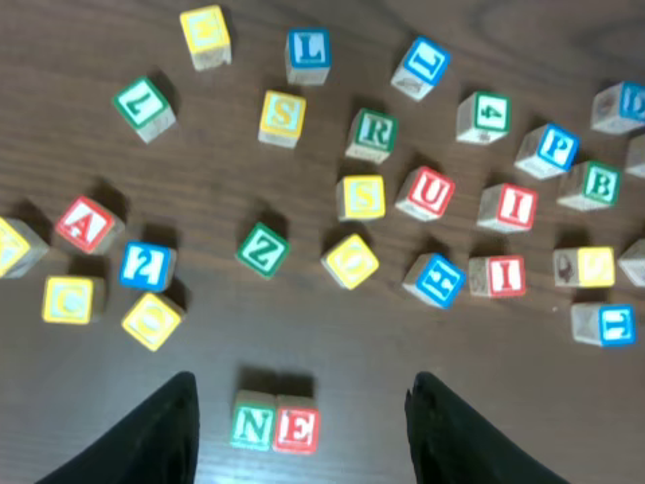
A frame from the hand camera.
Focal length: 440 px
Operator: Which way should a virtual pan shift the view, right or left, so that the yellow-faced cube at (152, 320) drifts toward the centre?
Robot: left
Operator: Which direction of camera yaw, right or left, would take the yellow-faced cube at (152, 320) farther from the middle of the image?
Robot: right
